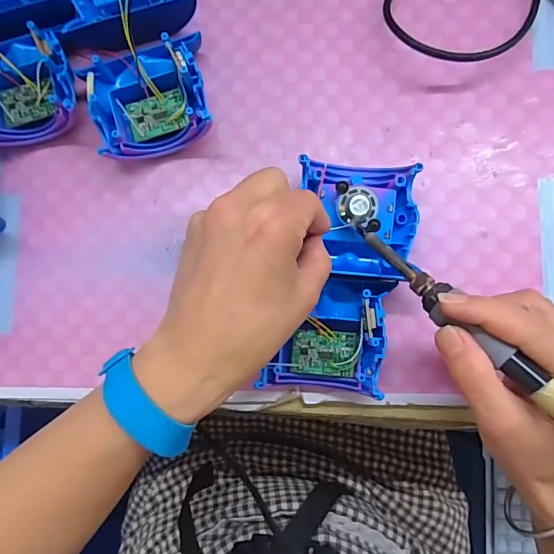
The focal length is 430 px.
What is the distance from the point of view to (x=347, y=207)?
0.943ft

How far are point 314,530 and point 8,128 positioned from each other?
0.403m

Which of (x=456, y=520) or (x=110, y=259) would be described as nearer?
(x=110, y=259)

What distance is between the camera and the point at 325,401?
30.9cm

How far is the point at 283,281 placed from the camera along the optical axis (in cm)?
20.7

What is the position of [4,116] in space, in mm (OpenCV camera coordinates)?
(-206, -121, 341)

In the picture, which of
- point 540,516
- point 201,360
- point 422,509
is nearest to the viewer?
point 201,360

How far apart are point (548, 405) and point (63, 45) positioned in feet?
1.316

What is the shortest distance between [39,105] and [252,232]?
245mm

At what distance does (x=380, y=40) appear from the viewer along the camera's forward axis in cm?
34.9

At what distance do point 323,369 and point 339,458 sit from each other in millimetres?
216

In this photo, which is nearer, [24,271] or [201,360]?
[201,360]

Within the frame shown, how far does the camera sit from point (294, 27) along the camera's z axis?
356mm

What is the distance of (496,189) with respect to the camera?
0.324 m

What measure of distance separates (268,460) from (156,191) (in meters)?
0.287

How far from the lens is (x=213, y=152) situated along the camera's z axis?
34.6cm

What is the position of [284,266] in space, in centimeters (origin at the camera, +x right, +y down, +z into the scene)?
(0.4, -0.4, 20.6)

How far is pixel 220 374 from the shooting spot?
0.667 feet

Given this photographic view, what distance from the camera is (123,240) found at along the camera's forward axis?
334 millimetres

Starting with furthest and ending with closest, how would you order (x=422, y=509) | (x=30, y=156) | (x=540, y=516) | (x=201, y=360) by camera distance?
1. (x=422, y=509)
2. (x=30, y=156)
3. (x=540, y=516)
4. (x=201, y=360)

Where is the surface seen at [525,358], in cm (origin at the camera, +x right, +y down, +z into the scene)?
(12.5, 4.1, 21.4)

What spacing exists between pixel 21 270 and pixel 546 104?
1.357 ft
